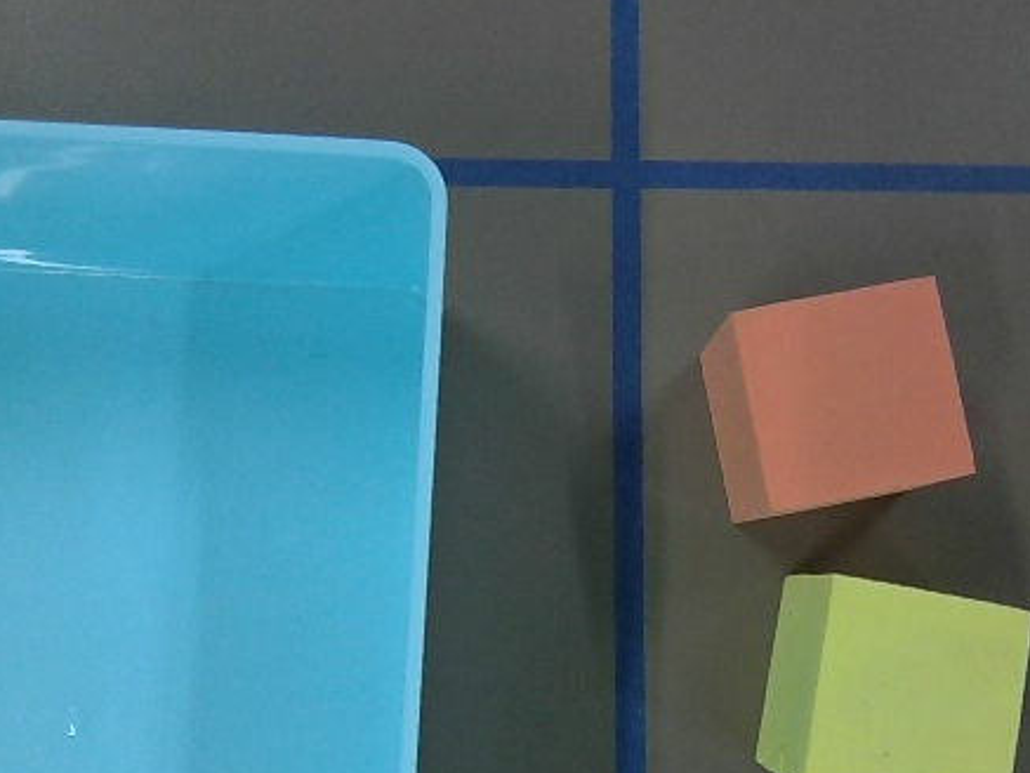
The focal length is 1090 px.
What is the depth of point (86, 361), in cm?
36.8
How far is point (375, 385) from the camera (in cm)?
37.2
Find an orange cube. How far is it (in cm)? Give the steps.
Location: (833, 397)
Endpoints: (715, 422), (955, 374)
Apparent span = sqrt((955 - 715)**2 + (422 - 374)**2) = 245 px
True span ~ 7.6 cm
Depth = focal length * true span / apparent span = 1090 * 7.6 / 245 = 33.8 cm
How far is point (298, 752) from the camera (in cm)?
36.2
